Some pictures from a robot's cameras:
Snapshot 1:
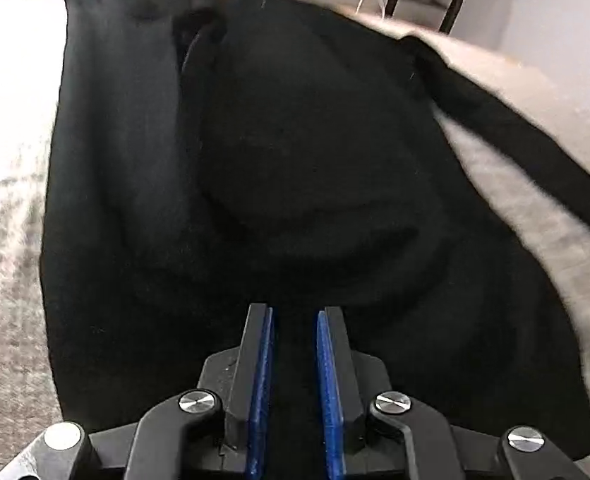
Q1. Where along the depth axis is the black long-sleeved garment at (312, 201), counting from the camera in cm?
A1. 27.5

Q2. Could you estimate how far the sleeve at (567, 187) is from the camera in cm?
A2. 39.2

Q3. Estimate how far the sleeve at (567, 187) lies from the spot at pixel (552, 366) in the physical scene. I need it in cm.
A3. 25.2

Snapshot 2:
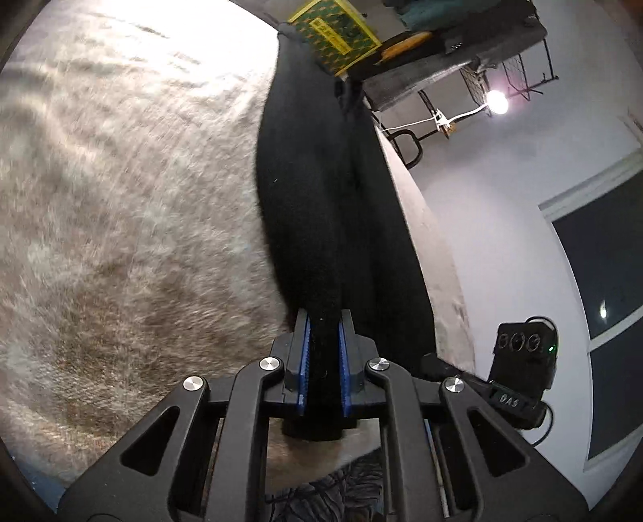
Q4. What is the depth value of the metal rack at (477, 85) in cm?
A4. 81.6

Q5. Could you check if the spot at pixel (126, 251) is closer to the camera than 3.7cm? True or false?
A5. false

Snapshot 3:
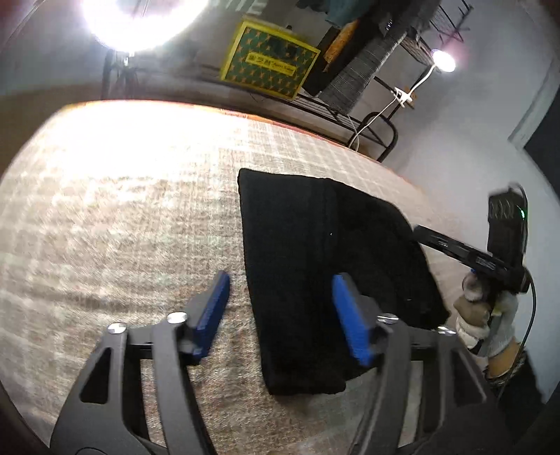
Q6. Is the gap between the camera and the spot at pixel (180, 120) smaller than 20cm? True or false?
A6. false

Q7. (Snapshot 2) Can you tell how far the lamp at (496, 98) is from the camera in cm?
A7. 72.1

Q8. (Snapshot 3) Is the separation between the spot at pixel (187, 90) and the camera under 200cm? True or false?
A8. true

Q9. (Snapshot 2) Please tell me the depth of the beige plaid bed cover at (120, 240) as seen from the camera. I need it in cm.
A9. 8.3

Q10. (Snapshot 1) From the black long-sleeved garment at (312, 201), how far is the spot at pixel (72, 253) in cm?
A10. 14.9

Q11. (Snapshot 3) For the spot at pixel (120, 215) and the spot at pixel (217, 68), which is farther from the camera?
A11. spot at pixel (217, 68)

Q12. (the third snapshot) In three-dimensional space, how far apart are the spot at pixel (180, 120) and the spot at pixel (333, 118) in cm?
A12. 94.0

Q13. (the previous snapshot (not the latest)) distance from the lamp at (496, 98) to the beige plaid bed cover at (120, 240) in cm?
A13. 128.0

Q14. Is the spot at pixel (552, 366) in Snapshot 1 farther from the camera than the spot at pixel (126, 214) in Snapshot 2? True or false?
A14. true

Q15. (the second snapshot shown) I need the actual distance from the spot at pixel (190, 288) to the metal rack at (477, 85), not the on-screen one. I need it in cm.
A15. 138.5

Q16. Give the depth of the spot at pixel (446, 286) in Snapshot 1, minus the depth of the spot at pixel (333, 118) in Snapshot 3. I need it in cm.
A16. -77.3

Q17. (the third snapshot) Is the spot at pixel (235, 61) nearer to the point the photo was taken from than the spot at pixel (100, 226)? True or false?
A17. false

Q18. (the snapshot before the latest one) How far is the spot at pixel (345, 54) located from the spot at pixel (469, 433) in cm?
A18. 111.7

